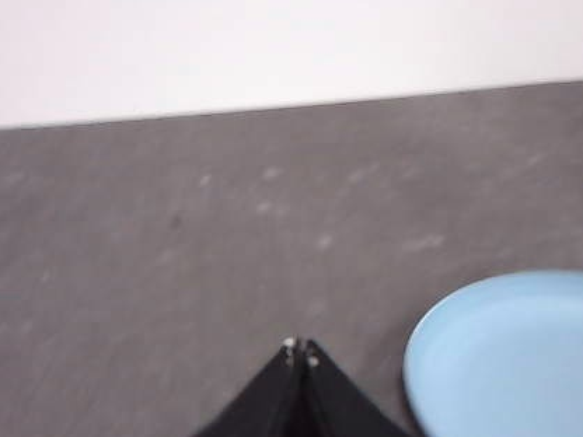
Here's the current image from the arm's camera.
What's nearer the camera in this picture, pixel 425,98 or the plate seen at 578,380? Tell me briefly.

The plate seen at 578,380, by the look of it.

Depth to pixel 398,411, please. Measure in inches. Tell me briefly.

Close to 13.3 in.

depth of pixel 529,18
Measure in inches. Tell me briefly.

I'd say 29.7 in.

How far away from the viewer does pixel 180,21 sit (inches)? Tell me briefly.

27.6 in, roughly.

